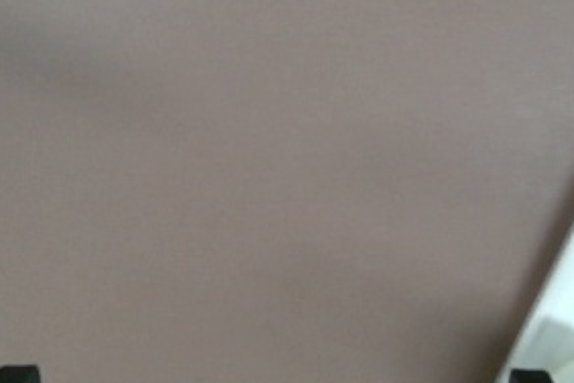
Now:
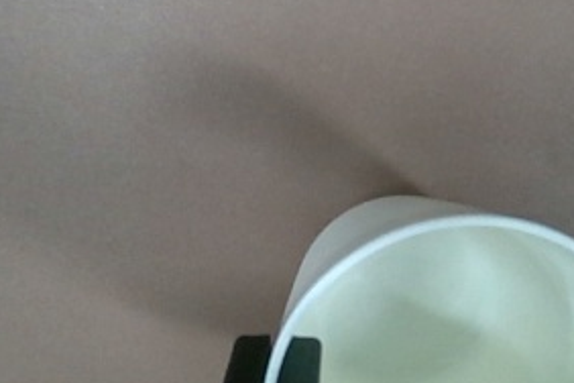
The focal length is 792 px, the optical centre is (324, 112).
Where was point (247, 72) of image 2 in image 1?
out of view
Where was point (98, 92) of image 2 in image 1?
out of view
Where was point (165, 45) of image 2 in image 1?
out of view
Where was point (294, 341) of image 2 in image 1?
on the gripper
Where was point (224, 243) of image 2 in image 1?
out of view
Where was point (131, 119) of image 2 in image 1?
out of view
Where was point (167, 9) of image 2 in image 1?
out of view
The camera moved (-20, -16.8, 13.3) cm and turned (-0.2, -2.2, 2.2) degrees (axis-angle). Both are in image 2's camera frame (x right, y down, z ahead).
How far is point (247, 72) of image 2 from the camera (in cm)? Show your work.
Same point in image 1: out of view, so can't triangulate
Depth ≈ 22.4 cm
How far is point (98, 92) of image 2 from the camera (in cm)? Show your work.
Same point in image 1: out of view, so can't triangulate
Depth ≈ 22.5 cm
